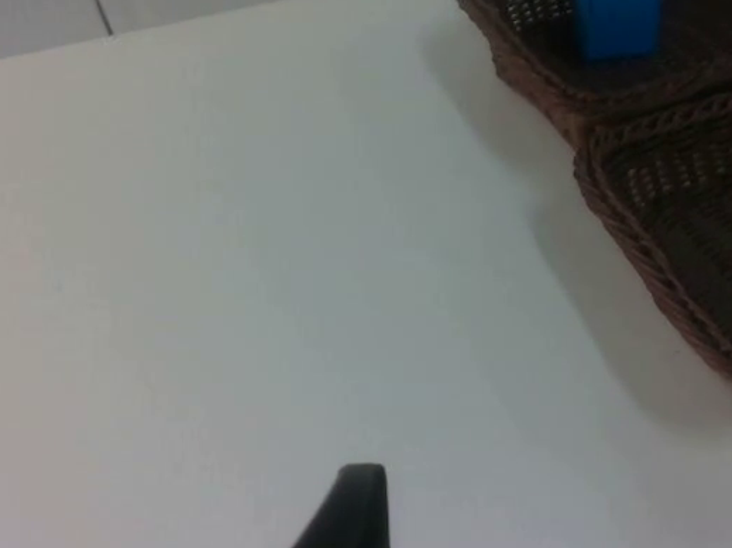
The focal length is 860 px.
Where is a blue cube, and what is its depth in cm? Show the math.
Location: (615, 6)
Edges: (576, 13), (660, 5)
Size in pixels = √((660 - 576)² + (13 - 5)²) = 84 px
Real size ≈ 5.6 cm
Distance = focal length × real size / size in pixels = 860 × 5.6 / 84 = 57.3 cm
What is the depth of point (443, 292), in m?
0.518
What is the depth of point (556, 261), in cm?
52.7
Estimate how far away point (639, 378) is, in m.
0.467
